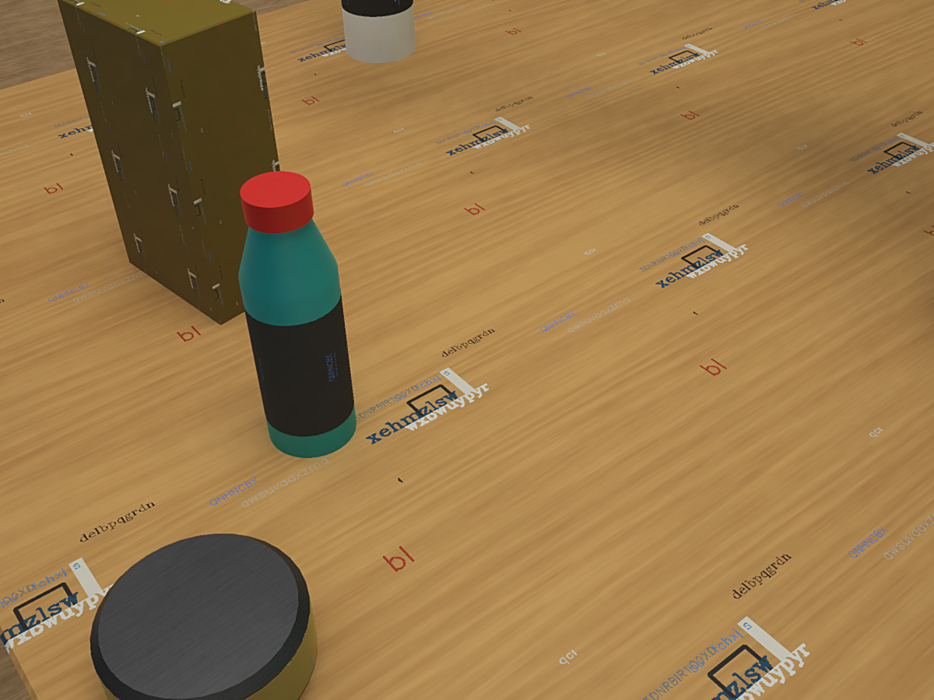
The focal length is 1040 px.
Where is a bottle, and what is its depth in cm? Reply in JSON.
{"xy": [295, 318], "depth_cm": 46.1}
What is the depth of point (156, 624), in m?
0.40
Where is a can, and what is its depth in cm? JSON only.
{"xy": [206, 624], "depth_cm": 40.0}
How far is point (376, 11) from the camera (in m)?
0.84
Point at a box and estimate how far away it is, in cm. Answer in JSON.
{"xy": [177, 133], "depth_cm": 52.2}
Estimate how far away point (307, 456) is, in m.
0.52
